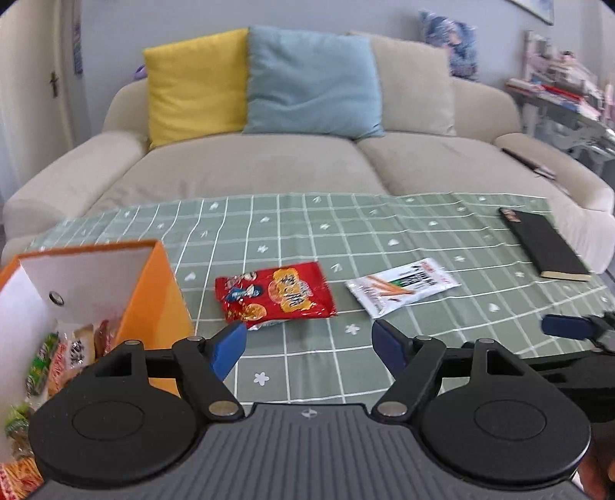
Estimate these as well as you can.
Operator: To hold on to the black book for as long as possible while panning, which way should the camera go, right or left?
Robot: Right.
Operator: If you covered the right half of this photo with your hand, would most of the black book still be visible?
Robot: No.
